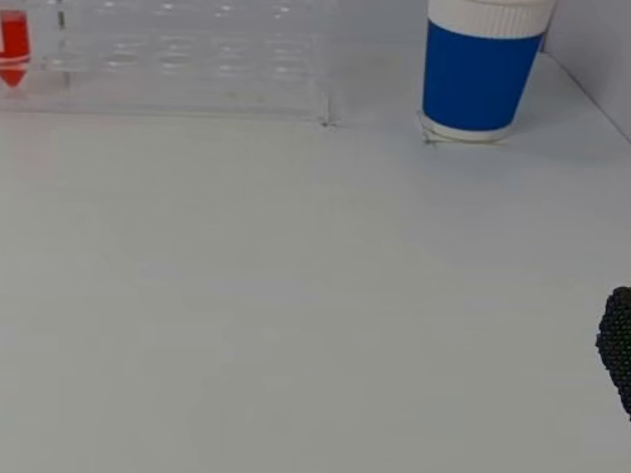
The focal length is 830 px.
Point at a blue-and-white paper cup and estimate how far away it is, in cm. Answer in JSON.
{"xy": [487, 27], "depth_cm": 46.8}
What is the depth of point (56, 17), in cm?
67.2
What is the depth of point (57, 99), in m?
0.54
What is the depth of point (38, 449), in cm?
30.0
